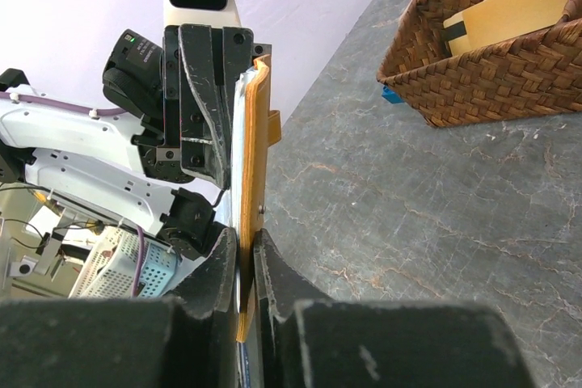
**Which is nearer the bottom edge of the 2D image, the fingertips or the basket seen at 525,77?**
The fingertips.

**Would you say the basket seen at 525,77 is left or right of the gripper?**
Right.

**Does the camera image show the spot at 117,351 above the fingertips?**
No.

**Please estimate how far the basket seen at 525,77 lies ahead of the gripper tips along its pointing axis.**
11.8 centimeters.

